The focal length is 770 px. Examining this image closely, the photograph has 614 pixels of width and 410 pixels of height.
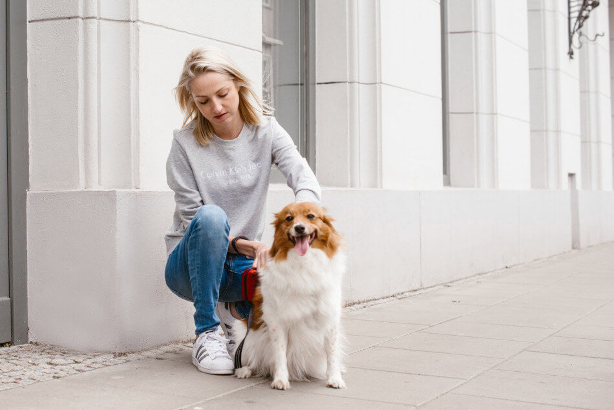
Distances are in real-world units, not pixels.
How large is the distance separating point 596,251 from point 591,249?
12.1 inches

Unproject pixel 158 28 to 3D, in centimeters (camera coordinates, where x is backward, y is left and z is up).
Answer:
(-490, 95, 112)

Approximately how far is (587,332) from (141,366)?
312 cm

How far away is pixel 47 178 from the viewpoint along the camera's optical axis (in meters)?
4.72

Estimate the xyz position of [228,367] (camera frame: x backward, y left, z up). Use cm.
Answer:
(-400, 41, -85)

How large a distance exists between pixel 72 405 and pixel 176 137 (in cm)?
152

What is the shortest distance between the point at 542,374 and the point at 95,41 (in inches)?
126

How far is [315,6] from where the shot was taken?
24.1 ft

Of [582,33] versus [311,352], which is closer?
[311,352]

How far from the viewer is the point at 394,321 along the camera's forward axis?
5.81m

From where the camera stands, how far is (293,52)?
724 cm

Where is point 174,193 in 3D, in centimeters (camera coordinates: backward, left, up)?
(-464, 80, 7)

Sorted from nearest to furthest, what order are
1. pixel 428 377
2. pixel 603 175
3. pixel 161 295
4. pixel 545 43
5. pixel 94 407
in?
pixel 94 407 < pixel 428 377 < pixel 161 295 < pixel 545 43 < pixel 603 175

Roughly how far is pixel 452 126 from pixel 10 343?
21.6 ft

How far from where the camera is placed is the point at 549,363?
4387 millimetres

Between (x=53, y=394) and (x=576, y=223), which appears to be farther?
(x=576, y=223)

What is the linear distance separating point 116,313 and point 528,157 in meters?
8.11

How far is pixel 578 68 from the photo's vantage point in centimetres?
1410

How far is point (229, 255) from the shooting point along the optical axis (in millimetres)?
4168

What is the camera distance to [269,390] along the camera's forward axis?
12.1 feet

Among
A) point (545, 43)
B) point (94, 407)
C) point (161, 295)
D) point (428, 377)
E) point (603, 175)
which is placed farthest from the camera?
point (603, 175)

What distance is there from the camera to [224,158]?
4195 mm

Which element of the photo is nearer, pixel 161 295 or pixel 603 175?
pixel 161 295
